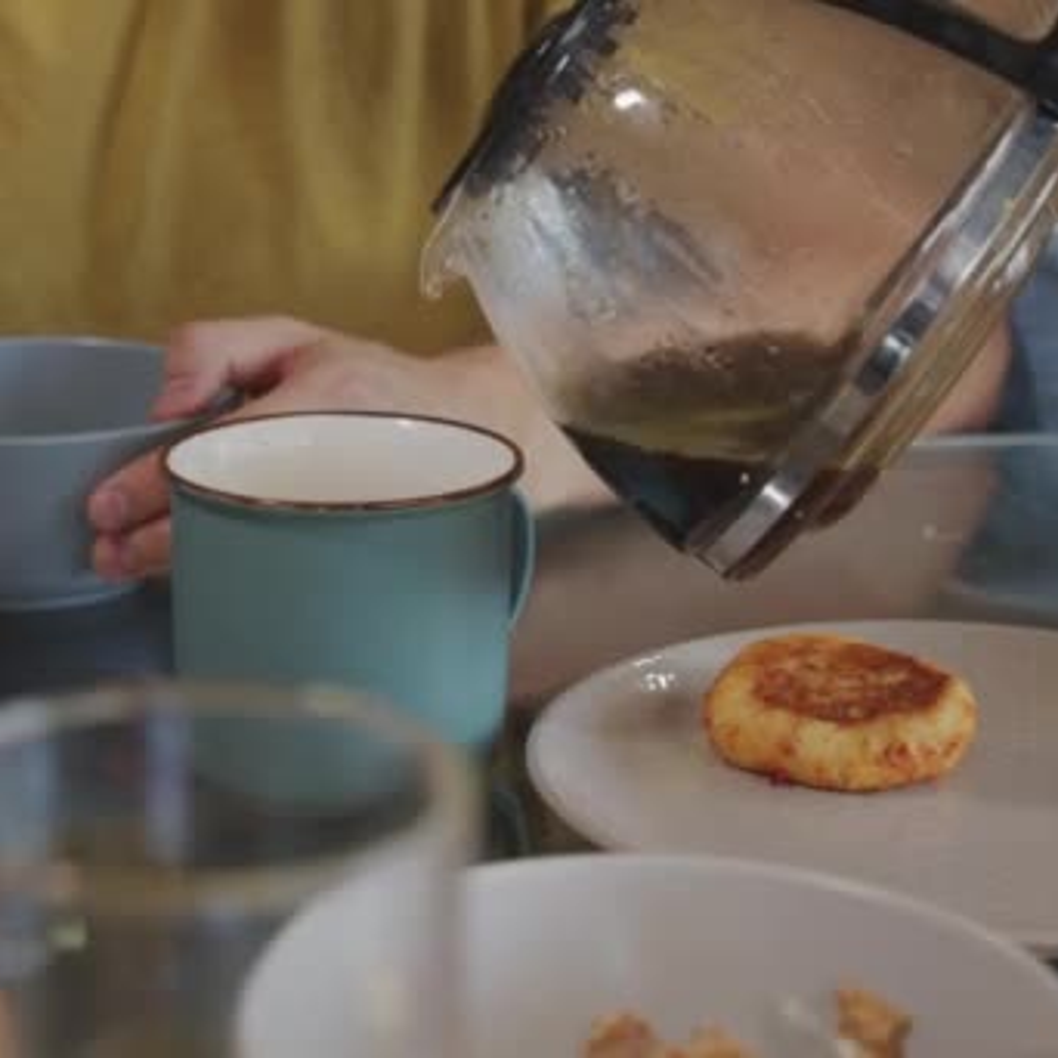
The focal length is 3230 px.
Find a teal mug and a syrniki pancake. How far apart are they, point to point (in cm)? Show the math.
Teal mug: at (354, 561), depth ≈ 87.0 cm
Syrniki pancake: at (839, 713), depth ≈ 91.3 cm
Difference in the image plane ≈ 14.3 cm
Depth difference = 91.3 − 87.0 = 4.3 cm
Distance = √(difference in the image plane² + depth difference²) = √(14.3² + 4.3²) = 14.9 cm
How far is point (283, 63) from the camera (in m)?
1.338
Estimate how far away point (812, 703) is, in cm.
91.5
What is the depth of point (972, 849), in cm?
87.2
